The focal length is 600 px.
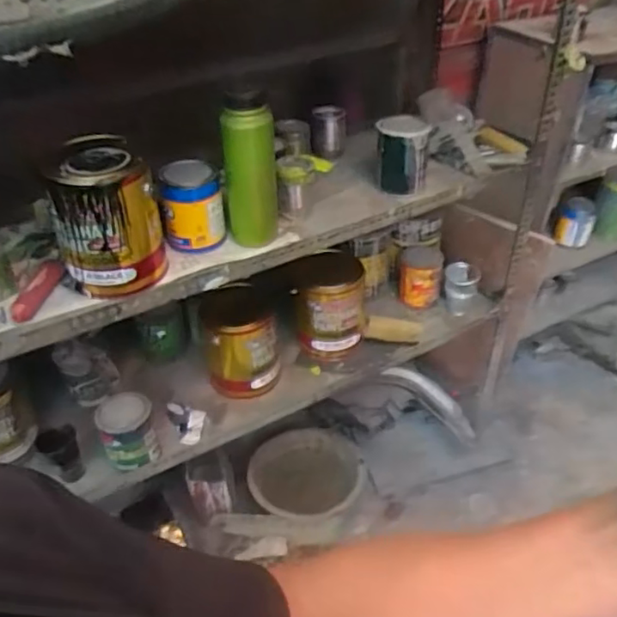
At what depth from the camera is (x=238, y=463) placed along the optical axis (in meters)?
1.671

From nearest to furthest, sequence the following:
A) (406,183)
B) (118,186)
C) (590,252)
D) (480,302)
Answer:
1. (118,186)
2. (406,183)
3. (480,302)
4. (590,252)

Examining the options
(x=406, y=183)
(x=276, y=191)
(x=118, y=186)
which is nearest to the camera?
(x=118, y=186)

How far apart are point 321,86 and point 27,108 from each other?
0.646m

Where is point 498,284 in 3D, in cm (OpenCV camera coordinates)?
(50.6, -6.3, 159.1)

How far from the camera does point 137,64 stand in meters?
1.242

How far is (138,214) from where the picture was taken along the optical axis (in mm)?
899

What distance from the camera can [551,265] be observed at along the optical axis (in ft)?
5.796

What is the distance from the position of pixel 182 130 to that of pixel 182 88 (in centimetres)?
9.5

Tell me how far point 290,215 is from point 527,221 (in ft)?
1.894

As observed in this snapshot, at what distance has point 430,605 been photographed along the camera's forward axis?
0.354 metres

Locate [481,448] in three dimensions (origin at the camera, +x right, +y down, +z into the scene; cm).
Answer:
(52.6, 42.4, 181.6)

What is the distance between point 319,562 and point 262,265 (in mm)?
683

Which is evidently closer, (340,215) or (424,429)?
(340,215)

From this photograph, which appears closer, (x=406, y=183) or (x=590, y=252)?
(x=406, y=183)

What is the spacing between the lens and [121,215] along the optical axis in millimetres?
877

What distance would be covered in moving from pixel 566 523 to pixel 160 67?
117.8cm

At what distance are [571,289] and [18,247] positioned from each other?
1.653 m

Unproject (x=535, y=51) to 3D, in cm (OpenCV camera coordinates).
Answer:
(53.1, -60.1, 139.7)

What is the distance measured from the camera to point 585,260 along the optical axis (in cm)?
183.7

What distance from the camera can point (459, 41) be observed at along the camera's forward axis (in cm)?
157.8

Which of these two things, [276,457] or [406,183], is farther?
[276,457]

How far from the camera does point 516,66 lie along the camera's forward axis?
1475 millimetres
